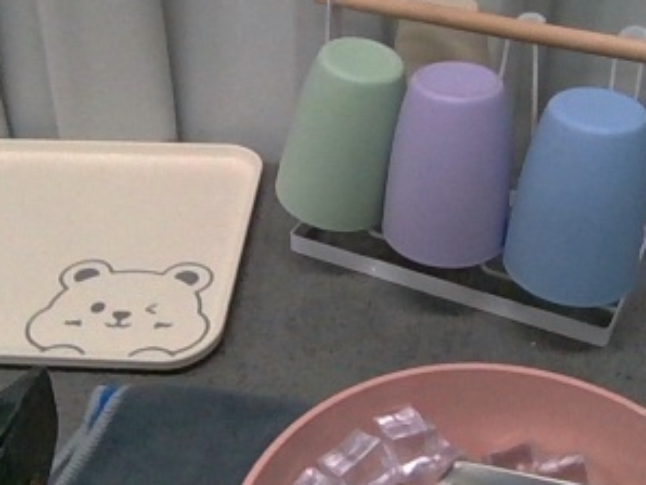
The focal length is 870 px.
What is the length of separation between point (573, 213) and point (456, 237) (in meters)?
0.07

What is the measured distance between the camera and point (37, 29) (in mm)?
697

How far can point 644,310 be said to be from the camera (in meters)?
0.57

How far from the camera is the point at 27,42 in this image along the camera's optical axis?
2.320 ft

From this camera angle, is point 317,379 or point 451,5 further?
point 451,5

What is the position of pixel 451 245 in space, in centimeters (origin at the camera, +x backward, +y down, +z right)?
(-51.5, 0.2, 7.7)

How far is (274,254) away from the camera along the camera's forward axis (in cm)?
63.2

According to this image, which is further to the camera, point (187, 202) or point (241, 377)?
point (187, 202)

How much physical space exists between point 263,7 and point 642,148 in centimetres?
33.5

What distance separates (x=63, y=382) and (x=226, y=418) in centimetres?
11.6

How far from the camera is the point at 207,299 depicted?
0.58m

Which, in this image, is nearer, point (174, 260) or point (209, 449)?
point (209, 449)

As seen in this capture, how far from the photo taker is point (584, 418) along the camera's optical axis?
0.37 m

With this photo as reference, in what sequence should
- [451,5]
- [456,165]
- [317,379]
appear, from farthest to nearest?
[451,5]
[317,379]
[456,165]

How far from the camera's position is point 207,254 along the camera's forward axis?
62.1 centimetres

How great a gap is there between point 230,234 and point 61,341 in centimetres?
15.1

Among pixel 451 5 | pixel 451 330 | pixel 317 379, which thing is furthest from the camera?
pixel 451 5

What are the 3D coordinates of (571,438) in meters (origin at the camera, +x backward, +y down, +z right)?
(-0.375, 0.084, 0.107)

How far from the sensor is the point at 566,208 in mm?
464

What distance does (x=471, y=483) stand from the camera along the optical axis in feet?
1.15

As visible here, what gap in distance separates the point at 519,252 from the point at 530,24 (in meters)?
0.14

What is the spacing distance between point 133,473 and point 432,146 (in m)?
0.24

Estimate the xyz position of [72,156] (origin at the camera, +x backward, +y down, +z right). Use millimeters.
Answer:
(-742, -74, -216)
